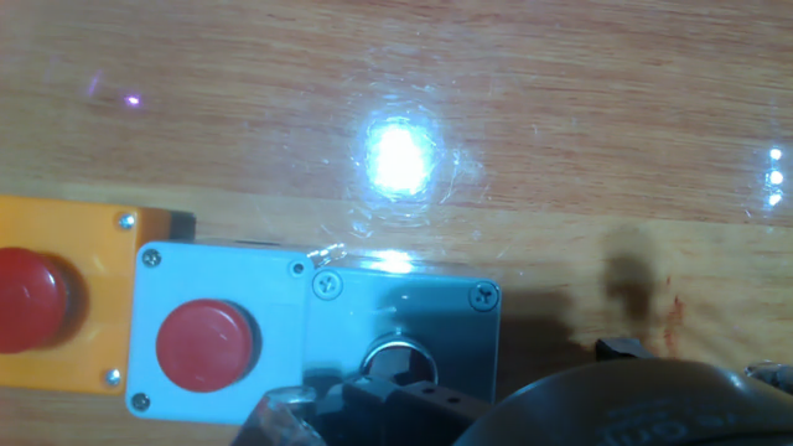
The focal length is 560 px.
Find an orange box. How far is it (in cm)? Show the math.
Pixel: (83, 237)
Endpoints: (72, 391), (87, 203)
Apparent size = sqrt((87 - 72)^2 + (391 - 203)^2) = 189 px
Real size ≈ 7.7 cm
Depth = focal length * real size / apparent size = 560 * 7.7 / 189 = 22.8 cm
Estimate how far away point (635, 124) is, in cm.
30.0
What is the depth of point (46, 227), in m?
0.231
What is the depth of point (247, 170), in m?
0.297
